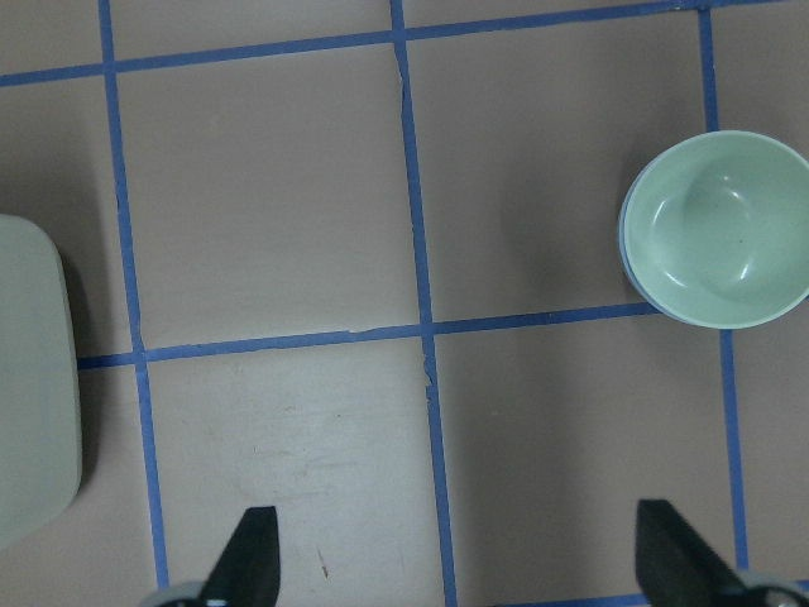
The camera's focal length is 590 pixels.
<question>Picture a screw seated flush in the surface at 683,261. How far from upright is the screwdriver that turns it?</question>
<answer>3°</answer>
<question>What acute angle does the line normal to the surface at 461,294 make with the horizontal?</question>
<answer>90°</answer>
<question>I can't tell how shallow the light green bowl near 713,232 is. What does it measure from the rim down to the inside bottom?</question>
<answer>42 millimetres</answer>
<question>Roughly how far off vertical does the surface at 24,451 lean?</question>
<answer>7°</answer>
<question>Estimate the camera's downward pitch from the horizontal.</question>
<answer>84°</answer>
